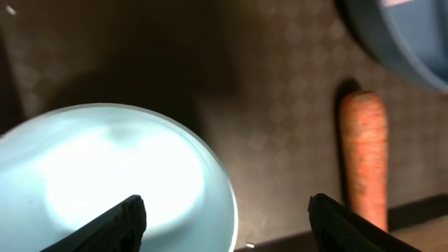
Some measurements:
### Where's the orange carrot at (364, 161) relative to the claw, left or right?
right

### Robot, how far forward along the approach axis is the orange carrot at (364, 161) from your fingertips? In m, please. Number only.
0.056

